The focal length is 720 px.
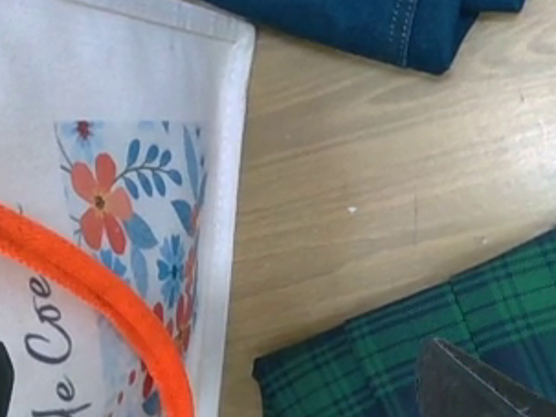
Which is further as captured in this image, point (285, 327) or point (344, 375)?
point (285, 327)

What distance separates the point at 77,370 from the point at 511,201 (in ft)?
0.759

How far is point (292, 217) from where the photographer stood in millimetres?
402

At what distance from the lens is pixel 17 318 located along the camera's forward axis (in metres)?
0.222

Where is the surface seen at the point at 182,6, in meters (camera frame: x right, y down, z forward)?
(-0.046, -0.096, 0.350)

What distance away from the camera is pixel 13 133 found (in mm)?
231

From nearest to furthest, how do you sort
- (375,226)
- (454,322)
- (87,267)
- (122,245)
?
1. (87,267)
2. (122,245)
3. (454,322)
4. (375,226)

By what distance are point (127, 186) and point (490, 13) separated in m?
0.203

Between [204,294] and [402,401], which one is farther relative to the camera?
[204,294]

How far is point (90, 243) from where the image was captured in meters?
0.269

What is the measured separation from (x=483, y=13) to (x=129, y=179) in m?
0.198

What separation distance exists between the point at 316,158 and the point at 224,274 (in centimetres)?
8.3

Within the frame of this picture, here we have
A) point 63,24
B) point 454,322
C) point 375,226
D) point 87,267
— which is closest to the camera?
point 87,267

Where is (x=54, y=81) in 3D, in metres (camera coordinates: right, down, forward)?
(-0.080, -0.045, 0.256)

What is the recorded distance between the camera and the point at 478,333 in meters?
0.347

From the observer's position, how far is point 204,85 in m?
0.375

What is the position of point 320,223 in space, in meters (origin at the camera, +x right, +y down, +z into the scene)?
(0.023, 0.009, 0.398)

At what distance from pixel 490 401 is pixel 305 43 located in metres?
0.316

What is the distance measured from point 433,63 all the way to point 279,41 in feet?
0.297

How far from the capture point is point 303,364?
14.62 inches

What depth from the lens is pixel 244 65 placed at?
0.405m

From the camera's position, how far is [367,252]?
15.36 inches

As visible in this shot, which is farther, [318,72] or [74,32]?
[318,72]
